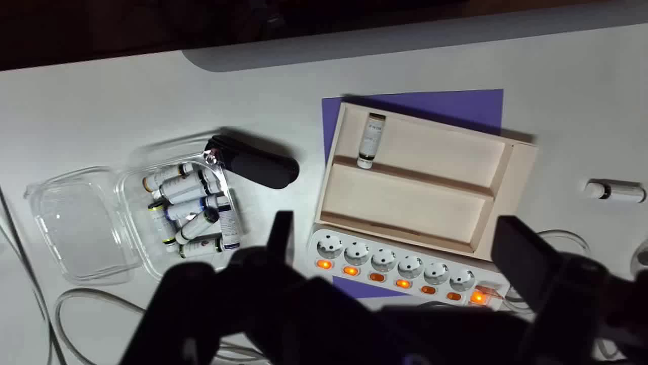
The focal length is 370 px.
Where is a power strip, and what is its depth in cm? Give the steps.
Pixel: (446, 278)
Endpoints: (307, 249), (505, 294)
Span in pixels = √((505 − 307)² + (294 − 249)²) = 203 px
Real span ≈ 30.9 cm
Distance from the camera = focal length × real span ÷ span in pixels = 370 × 30.9 ÷ 203 = 56.3 cm
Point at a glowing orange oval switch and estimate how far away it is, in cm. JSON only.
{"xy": [322, 264], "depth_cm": 55.6}
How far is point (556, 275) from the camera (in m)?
0.105
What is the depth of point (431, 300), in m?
0.619
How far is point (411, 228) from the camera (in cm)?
57.8
